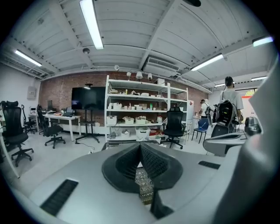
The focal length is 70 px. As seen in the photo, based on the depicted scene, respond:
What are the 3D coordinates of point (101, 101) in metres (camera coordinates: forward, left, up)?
(1.779, 1.117, 0.301)

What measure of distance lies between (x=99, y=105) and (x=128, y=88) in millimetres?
1161

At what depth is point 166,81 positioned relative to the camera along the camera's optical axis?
2.750 m

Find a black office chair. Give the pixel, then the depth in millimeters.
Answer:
(174, 124), 1831 millimeters

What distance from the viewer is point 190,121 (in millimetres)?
2419

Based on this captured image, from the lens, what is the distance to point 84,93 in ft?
5.366

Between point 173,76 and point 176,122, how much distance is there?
220.9 cm

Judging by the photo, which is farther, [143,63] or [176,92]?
[176,92]

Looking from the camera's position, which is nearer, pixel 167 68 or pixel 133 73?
pixel 167 68

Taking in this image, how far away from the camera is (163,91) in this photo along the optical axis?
2.675 meters

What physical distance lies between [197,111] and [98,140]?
16.832 ft

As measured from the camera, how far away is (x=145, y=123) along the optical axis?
6.203 feet

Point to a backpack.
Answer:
[228,109]

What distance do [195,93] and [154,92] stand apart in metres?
2.983

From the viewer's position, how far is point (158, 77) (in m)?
2.588

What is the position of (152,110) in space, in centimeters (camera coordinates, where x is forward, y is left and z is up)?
(213.6, -43.1, 4.8)

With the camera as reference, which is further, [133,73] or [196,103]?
[196,103]

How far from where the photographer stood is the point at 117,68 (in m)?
1.688

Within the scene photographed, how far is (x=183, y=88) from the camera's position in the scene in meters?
2.999
